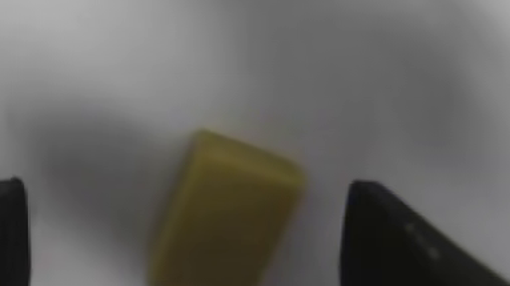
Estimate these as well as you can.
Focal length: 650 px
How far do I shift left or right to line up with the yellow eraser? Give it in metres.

It comes to 0.008 m right.

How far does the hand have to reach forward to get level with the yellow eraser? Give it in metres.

0.006 m forward.

